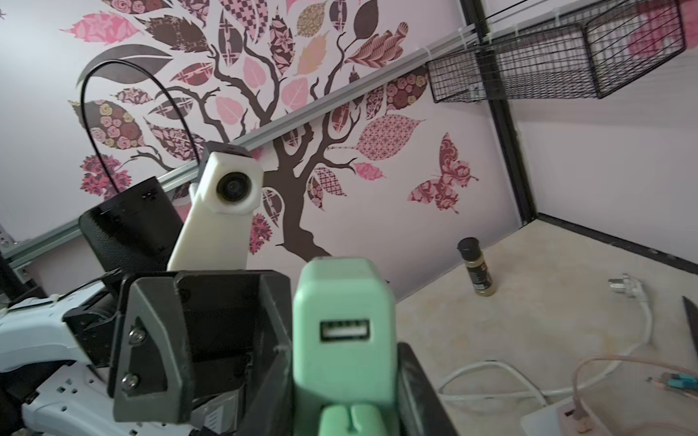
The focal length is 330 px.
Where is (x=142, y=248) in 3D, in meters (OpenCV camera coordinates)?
(-0.159, 0.021, 0.255)

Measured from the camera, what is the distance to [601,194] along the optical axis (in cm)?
65.4

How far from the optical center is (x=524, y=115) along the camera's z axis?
0.737 meters

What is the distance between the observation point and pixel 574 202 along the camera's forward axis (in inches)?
28.33

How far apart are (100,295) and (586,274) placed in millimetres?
725

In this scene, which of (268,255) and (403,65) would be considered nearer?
(403,65)

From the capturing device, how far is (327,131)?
2.264 ft

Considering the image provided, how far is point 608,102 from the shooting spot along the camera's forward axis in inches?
21.85

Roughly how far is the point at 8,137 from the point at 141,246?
524mm

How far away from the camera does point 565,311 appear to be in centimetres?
56.6

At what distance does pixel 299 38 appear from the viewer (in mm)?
616

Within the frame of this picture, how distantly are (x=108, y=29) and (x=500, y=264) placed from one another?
86.0 cm

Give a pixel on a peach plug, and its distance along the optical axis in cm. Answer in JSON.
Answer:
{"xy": [584, 433], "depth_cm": 35.1}

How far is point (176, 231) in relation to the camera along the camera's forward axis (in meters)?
0.269

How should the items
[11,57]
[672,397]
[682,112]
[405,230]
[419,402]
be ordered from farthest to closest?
[405,230]
[11,57]
[682,112]
[672,397]
[419,402]

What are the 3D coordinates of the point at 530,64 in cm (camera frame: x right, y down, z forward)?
(34.7, -27.5, 60.0)

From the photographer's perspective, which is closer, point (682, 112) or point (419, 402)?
point (419, 402)

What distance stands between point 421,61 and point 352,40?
0.504 ft
